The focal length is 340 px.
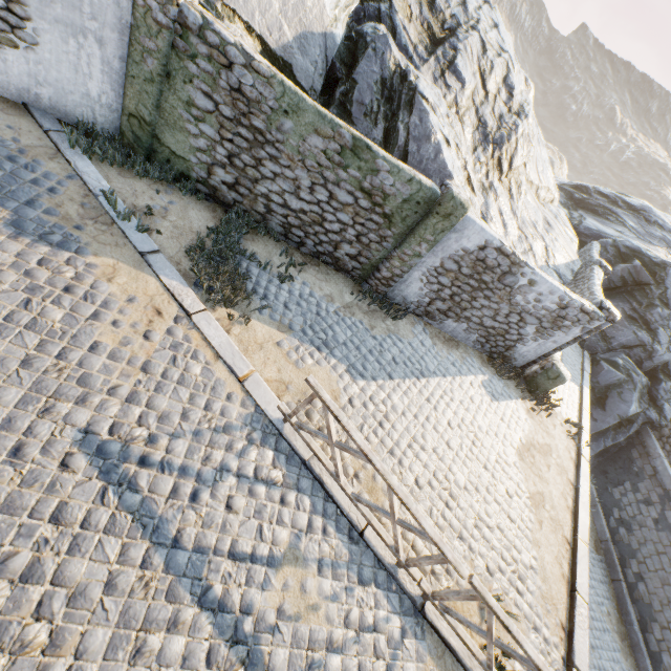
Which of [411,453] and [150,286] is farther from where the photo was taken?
[411,453]

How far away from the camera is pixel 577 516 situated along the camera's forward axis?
8.58 meters

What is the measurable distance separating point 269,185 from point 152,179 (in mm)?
2471

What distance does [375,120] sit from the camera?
8.57 metres

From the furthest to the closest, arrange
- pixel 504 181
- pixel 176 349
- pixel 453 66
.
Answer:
pixel 504 181 > pixel 453 66 > pixel 176 349

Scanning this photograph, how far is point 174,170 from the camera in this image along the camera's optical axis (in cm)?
737

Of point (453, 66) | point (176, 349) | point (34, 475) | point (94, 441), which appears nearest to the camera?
point (34, 475)

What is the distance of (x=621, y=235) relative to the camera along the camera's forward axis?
20234 mm

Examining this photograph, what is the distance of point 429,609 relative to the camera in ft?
17.1

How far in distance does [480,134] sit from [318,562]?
14664 millimetres

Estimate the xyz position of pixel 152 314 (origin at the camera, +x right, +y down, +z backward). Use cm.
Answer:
(-299, -35, -549)

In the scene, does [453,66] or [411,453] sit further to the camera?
[453,66]

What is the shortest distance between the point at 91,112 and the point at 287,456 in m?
7.66

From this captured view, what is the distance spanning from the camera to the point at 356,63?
8.70m

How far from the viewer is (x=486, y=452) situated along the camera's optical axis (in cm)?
819

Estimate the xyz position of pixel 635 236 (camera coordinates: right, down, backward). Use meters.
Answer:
(18.41, -6.07, -20.56)

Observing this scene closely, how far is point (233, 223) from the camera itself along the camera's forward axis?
24.4 feet

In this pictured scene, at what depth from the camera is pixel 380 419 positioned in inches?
271

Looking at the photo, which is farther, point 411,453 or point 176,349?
point 411,453

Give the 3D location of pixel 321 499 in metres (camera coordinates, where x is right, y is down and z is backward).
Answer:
(-0.22, 2.60, -5.31)

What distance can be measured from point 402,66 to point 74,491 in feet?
36.3

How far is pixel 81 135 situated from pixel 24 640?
7.68 metres

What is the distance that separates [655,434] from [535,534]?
12.9m
